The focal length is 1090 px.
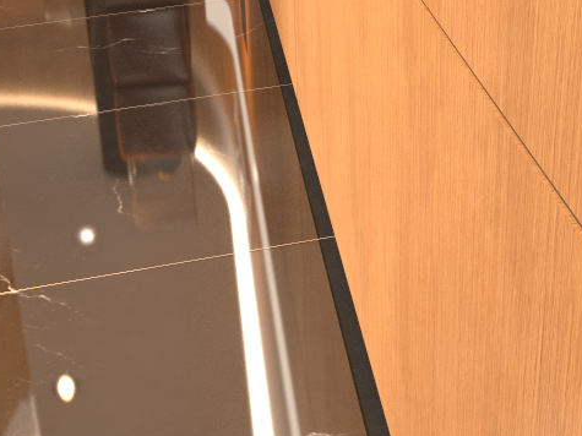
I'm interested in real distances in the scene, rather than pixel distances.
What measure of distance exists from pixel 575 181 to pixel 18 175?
2.43 m

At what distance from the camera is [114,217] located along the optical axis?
2824 mm

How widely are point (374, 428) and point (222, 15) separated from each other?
8.26ft

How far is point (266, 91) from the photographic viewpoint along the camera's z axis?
11.6 ft

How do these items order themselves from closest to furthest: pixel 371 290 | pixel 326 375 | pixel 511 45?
pixel 511 45 → pixel 371 290 → pixel 326 375

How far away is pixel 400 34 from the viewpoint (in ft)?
4.90

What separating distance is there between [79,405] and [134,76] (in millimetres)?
1780

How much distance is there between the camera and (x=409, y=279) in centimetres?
158

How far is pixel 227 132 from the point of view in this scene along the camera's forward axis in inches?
129

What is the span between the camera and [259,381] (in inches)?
86.9

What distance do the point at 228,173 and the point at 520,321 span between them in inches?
80.5

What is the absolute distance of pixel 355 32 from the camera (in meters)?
1.91

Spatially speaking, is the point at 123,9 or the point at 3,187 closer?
the point at 3,187

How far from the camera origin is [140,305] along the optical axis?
246cm

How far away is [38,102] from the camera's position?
3.53m

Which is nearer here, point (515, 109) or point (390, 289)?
point (515, 109)

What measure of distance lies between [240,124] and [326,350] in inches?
46.9

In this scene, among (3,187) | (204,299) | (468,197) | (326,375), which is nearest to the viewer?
(468,197)

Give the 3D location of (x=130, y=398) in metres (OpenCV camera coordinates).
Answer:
(-0.32, 0.36, 2.17)

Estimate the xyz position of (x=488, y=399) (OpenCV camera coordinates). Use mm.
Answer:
(206, 190, 1181)

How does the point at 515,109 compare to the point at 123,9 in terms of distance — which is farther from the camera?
the point at 123,9

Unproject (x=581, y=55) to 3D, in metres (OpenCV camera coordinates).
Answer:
(0.21, -0.12, 0.80)

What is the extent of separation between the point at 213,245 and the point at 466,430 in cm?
144
